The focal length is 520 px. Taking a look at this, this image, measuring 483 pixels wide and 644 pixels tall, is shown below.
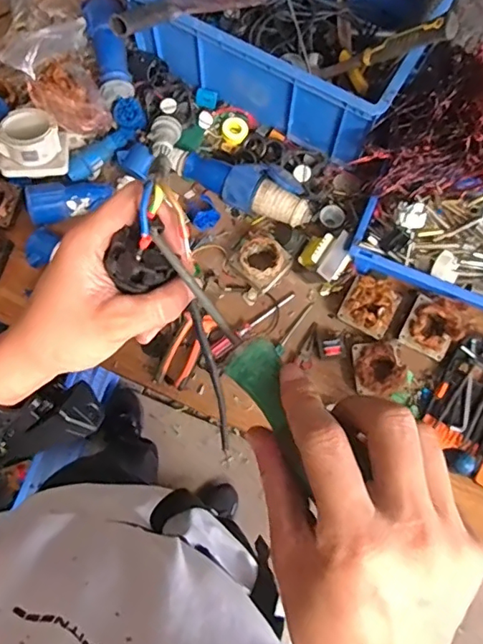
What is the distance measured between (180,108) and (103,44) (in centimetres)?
18.0

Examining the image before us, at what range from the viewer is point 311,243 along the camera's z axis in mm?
872

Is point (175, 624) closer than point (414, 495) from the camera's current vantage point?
No

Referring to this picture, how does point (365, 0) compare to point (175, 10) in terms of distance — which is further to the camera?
point (365, 0)

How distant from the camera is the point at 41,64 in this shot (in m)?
0.827

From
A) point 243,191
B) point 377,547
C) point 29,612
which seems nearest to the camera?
point 377,547

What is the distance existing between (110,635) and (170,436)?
122.7cm

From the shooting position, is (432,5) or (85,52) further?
(85,52)

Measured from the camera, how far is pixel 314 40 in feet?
3.253

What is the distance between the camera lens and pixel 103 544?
442mm

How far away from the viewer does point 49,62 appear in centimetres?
82.5

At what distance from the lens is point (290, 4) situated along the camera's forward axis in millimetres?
949

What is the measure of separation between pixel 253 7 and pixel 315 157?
313 mm

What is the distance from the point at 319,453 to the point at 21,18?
118.1cm

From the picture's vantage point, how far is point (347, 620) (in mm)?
197

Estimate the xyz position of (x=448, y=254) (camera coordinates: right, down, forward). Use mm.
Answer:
(323, -106, 810)

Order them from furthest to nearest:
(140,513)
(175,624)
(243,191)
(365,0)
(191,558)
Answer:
(365,0) → (243,191) → (140,513) → (191,558) → (175,624)

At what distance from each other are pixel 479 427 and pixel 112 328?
72.7cm

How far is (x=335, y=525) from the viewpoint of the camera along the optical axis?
0.643 ft

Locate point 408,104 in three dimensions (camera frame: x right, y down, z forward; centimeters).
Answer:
(25.2, -33.0, 77.8)

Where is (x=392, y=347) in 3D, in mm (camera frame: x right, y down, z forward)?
(240, 38, 834)

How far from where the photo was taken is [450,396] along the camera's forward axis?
2.752 ft

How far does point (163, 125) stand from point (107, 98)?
0.118m
